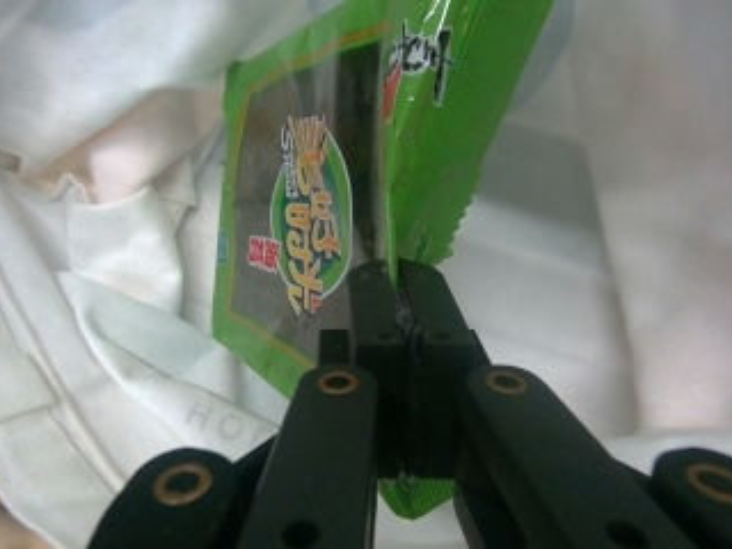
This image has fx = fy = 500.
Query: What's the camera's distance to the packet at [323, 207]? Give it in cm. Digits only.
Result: 13.5
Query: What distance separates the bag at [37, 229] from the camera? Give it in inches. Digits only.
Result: 8.6
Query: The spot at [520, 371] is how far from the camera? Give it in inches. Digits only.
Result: 2.9
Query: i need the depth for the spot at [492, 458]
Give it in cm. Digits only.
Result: 6.3
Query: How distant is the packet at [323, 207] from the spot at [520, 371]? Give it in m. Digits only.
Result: 0.077
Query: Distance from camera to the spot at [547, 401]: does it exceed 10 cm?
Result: no
